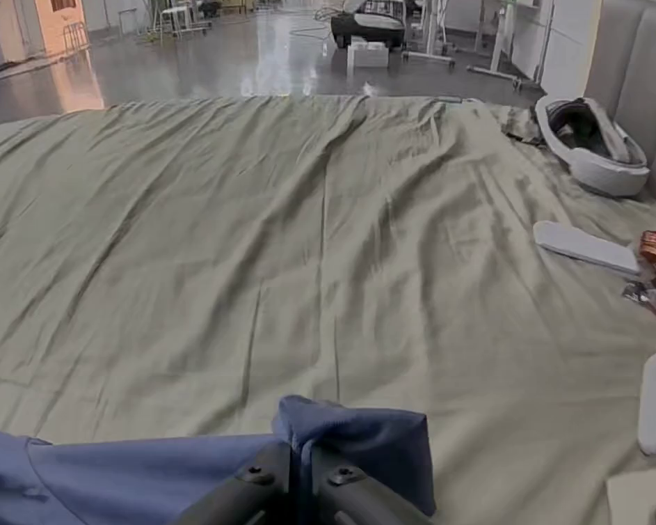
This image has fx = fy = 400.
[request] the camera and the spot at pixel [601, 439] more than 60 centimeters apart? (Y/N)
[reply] N.
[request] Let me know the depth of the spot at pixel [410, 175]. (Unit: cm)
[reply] 56.1 centimeters.
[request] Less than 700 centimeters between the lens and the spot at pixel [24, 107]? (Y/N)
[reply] Y.
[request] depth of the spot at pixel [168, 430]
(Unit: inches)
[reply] 10.4 inches.
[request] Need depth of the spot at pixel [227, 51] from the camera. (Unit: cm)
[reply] 379.8 centimeters.
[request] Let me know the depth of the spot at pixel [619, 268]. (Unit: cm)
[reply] 42.2 centimeters.
